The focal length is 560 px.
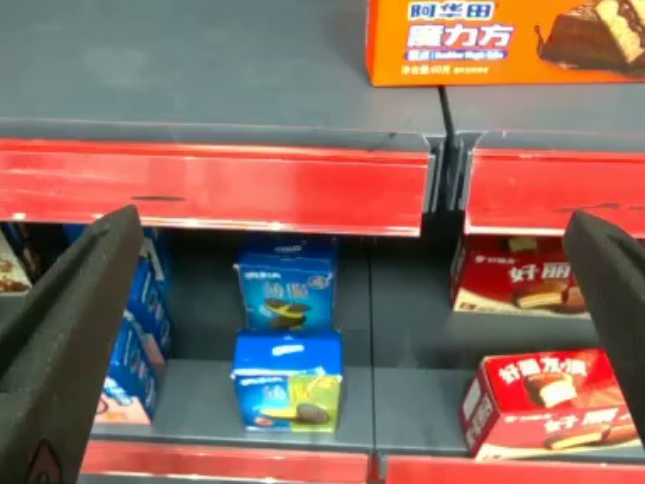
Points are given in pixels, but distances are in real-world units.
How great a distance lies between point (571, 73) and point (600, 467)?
463mm

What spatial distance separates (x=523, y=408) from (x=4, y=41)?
488 mm

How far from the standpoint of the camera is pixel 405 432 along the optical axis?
0.597 metres

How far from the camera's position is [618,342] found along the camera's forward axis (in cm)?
10.2

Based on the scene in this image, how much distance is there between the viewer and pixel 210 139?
266mm

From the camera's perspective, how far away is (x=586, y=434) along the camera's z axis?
1.773 ft

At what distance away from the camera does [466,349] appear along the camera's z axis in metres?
0.657

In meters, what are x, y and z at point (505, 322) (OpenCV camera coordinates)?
(0.224, 0.098, 0.677)

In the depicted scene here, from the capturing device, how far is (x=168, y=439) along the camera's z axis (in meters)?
0.588

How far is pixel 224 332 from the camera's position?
0.673m

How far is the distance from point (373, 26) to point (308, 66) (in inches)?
1.84

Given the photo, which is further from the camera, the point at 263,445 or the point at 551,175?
the point at 263,445

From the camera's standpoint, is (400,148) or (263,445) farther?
(263,445)

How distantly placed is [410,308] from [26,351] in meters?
0.631

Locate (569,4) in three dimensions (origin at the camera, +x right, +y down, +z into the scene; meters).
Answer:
(0.114, -0.110, 0.255)

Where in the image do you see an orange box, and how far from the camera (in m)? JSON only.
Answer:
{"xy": [561, 11], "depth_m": 0.258}

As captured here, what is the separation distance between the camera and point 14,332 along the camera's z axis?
0.274ft

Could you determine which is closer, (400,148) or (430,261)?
(400,148)
